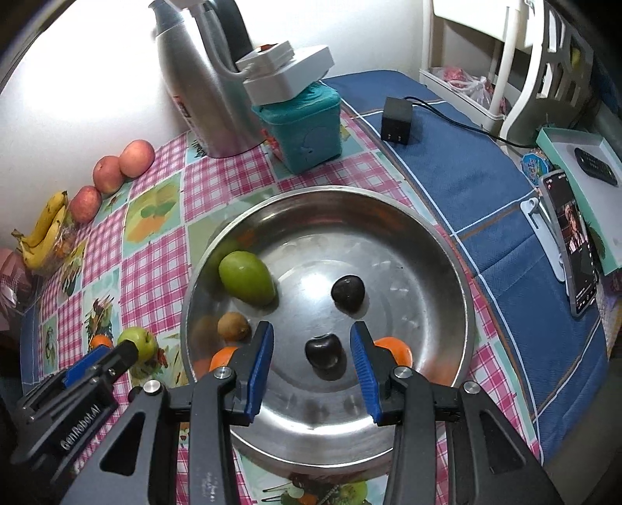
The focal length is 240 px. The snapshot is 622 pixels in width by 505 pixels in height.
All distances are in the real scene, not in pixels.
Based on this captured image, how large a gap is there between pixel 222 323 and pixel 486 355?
23.5 centimetres

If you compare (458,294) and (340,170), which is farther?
(340,170)

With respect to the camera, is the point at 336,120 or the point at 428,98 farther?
the point at 428,98

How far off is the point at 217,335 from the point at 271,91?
0.23m

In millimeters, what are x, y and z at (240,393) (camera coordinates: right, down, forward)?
(-23, 42, 69)

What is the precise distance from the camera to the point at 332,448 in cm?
13.9

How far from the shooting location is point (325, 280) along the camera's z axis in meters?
0.21

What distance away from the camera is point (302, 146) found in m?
0.23

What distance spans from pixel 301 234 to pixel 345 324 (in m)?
0.09

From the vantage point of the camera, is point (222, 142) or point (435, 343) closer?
point (435, 343)

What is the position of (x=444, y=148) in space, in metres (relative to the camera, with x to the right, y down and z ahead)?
(0.179, -0.158, 0.252)

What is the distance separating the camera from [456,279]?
0.16 m

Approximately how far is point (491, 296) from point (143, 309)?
1.214 ft

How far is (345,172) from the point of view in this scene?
256 millimetres

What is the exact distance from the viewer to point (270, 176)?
0.885 feet

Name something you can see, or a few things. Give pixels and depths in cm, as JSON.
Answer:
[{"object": "dark plum", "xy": [324, 352], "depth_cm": 16.4}, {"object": "green mango", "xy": [247, 277], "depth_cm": 18.7}, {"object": "kiwi", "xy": [232, 326], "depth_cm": 18.9}, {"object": "steel bowl", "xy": [447, 248], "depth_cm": 16.7}]

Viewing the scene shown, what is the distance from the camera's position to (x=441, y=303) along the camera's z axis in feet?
0.56

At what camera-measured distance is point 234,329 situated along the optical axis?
0.619 feet
